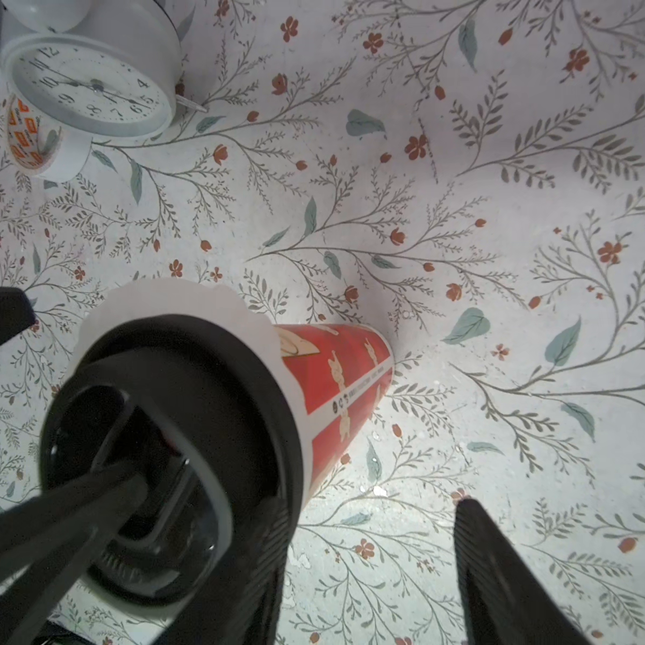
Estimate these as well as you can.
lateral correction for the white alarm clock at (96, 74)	left
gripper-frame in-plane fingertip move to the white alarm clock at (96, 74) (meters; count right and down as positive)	(-0.203, -0.117)
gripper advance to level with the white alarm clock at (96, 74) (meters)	0.245
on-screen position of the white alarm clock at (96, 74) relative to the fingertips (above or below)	above
